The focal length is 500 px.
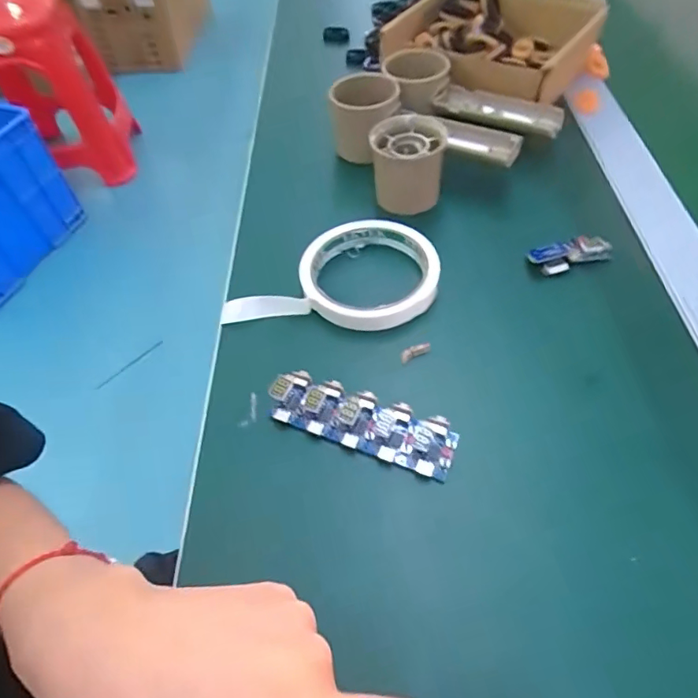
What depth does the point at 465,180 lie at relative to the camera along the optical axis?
398mm

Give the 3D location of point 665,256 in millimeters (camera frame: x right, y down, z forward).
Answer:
(225, -66, 355)

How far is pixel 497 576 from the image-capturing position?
300 mm

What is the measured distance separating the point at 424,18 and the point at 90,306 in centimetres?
126.3

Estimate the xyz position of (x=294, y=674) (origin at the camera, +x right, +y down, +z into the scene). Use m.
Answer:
(-0.019, 0.113, 0.173)

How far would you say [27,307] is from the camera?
51.56 inches

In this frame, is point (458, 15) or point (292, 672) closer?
point (292, 672)

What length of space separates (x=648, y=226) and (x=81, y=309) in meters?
1.43

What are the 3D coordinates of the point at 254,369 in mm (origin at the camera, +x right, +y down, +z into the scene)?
(-74, 16, 386)

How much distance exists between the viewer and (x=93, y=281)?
1442mm

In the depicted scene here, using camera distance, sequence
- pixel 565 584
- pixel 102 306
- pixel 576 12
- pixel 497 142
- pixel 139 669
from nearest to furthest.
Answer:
pixel 139 669 → pixel 565 584 → pixel 497 142 → pixel 576 12 → pixel 102 306

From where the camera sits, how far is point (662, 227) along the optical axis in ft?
1.23

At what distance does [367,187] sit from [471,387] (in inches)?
8.59

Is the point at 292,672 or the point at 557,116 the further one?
the point at 557,116

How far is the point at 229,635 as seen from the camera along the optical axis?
18.1 cm

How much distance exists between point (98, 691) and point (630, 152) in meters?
0.49

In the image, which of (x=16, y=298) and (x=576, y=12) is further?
(x=16, y=298)

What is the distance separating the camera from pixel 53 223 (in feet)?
4.39

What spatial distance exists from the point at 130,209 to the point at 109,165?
133 mm

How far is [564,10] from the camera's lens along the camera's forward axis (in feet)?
1.57

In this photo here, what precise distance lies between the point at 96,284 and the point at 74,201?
23.2cm

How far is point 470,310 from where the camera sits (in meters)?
0.37

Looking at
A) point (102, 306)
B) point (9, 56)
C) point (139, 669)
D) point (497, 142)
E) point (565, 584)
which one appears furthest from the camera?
point (102, 306)
